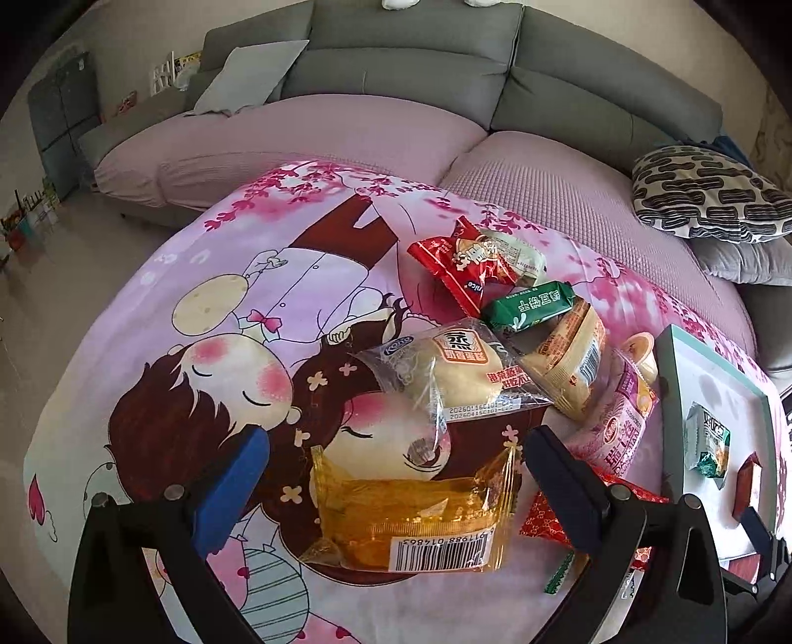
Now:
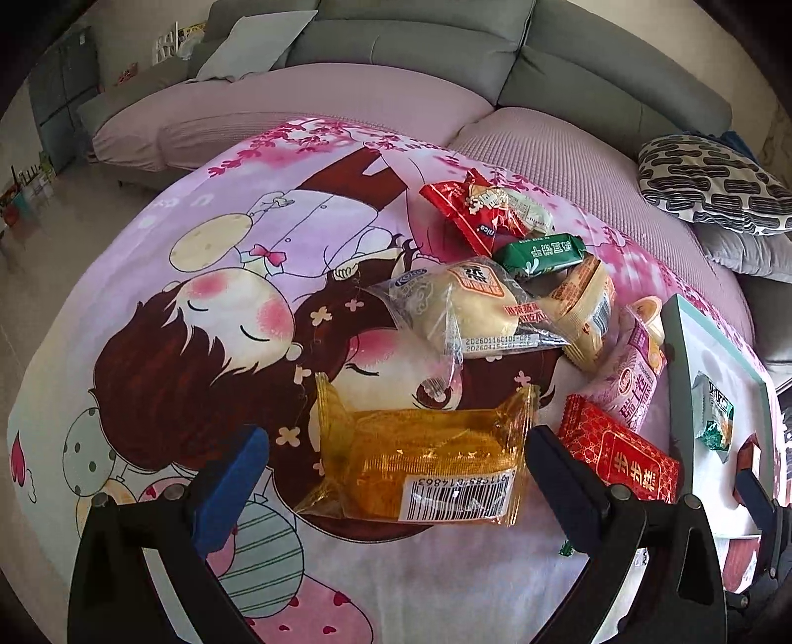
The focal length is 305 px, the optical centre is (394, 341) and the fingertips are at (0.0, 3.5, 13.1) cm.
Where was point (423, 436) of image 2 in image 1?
[408, 504]
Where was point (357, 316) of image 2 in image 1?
[350, 380]
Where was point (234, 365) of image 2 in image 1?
[239, 428]
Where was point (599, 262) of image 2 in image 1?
[590, 305]
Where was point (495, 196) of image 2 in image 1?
[482, 250]
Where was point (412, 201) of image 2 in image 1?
[402, 254]
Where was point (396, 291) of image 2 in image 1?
[385, 359]
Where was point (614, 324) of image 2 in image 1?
[605, 365]
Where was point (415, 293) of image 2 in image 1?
[401, 364]
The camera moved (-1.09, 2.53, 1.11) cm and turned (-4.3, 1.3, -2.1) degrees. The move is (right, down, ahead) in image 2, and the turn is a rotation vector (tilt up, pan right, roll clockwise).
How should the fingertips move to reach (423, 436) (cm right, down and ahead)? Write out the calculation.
Match in image 1: (408, 504)
Lens distortion: too large to triangulate
Depth ≈ 11.2 cm
Right of the camera = (x − centre x) × depth / focal length = (423 − 394) × 11.2 / 305 = 1.1 cm
Down from the camera = (y − centre y) × depth / focal length = (436 − 341) × 11.2 / 305 = 3.5 cm
Offset = (right, down, depth) − fingertips = (1.1, 3.5, 11.2) − (0.0, 3.5, 13.1) = (1.1, 0.0, -1.9) cm
Between the fingers? yes
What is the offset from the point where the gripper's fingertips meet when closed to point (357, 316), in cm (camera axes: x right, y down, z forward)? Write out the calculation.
Match in image 1: (350, 380)
Lens distortion: small
With the camera's turn undone = (350, 380) rotated by (4.3, -1.3, 2.1) degrees = (342, 355)
Disparity in y = 355 − 316 = 39 px
Pixels from centre = 355 − 341 = 14 px
Depth = (focal length × move down − pixels from centre × move ahead) / disparity = (305 × 2.53 − 14 × 1.11) / 39 = (771.65 − 15.54) / 39 = 756.11 / 39 = 19.4 cm
Right of the camera = (x − centre x) × depth / focal length = (357 − 394) × 19.4 / 305 = -2.4 cm
Down from the camera = (y − centre y) × depth / focal length = (316 − 341) × 19.4 / 305 = -1.6 cm
Offset = (right, down, depth) − fingertips = (-2.4, -1.6, 19.4) − (0.0, 3.5, 13.1) = (-2.4, -5.1, 6.3) cm
Between the fingers? no
